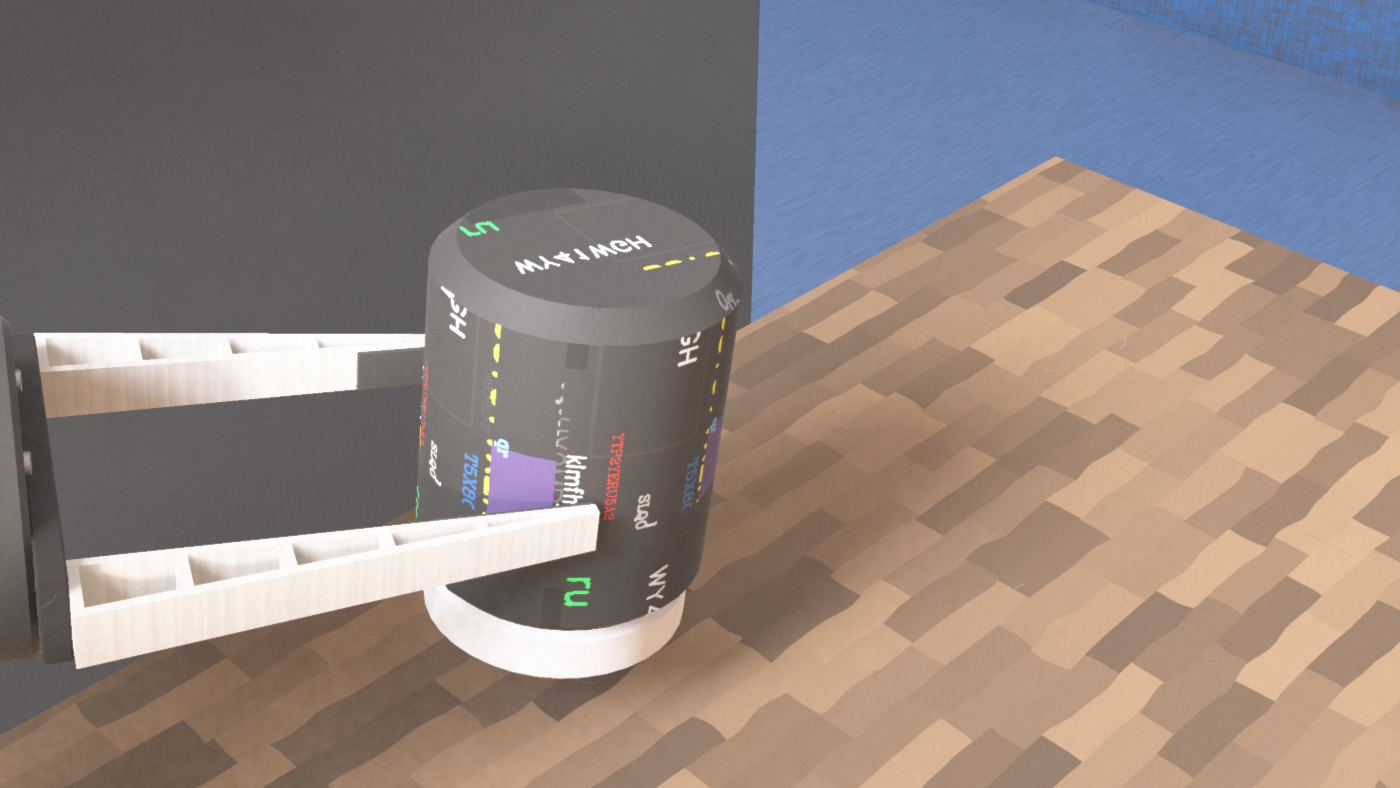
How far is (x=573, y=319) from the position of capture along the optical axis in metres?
0.387

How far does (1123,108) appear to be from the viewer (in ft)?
7.699

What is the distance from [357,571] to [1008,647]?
0.658 feet

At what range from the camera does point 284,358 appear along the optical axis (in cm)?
44.5

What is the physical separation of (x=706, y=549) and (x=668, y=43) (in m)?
0.349

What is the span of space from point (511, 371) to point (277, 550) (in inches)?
2.48

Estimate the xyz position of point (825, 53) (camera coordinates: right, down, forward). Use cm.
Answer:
(17.5, -47.4, 248.4)

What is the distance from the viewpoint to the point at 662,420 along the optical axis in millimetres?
403

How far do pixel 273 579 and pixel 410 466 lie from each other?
0.438 m

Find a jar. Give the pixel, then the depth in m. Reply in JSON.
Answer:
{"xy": [573, 411], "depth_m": 0.395}

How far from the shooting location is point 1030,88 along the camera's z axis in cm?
239.5

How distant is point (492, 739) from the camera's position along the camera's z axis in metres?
0.466

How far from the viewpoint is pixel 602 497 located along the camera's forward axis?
408mm

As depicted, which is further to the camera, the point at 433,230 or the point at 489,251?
the point at 433,230

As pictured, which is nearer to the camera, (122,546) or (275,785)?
(275,785)

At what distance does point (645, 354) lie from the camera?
1.283 feet

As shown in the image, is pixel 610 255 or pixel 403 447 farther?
pixel 403 447

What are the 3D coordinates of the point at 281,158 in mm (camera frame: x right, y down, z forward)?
(-160, -90, 681)
